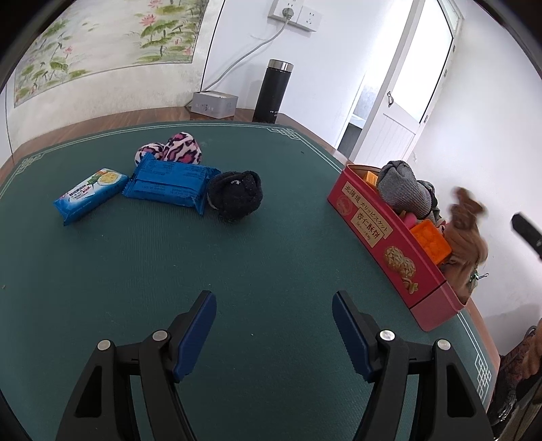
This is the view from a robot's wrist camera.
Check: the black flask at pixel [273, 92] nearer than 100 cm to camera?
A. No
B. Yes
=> B
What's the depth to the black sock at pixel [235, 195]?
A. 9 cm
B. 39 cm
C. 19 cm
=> C
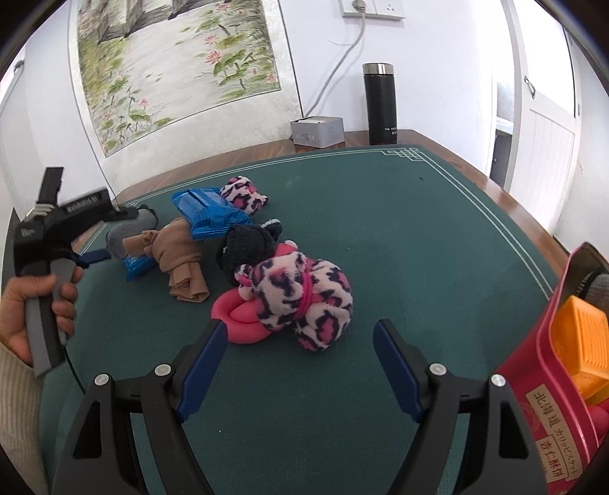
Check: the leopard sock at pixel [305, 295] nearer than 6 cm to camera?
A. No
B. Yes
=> A
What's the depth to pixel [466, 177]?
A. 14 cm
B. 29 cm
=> B
